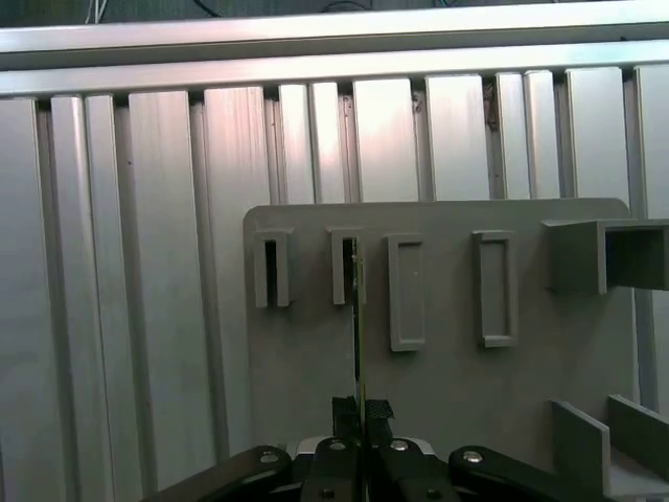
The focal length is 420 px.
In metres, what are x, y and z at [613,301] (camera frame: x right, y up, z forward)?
(0.151, -0.024, 0.221)

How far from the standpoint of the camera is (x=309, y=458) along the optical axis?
111 mm

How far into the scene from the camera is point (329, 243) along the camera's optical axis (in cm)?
21.0

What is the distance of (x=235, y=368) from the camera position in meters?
0.22

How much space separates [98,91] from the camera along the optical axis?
0.710 ft

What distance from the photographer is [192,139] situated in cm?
22.2

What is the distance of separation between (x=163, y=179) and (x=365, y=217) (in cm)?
10.8

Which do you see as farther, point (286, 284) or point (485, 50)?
point (485, 50)

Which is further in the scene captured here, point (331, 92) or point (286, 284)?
point (331, 92)

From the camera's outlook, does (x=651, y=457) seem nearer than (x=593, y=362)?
Yes

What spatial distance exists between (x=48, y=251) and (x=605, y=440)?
286mm

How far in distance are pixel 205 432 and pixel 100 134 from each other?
0.17m

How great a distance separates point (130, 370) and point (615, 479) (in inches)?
9.56

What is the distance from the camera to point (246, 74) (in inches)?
8.62

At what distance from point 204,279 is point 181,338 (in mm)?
33

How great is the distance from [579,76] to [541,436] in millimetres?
197

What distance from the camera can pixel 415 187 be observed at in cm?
22.2

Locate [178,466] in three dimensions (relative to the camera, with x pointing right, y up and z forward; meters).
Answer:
(-0.082, -0.111, 0.218)

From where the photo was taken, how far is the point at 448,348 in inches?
8.52

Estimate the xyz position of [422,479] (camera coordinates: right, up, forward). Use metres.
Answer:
(0.021, -0.052, 0.096)

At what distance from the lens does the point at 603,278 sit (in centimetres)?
18.1
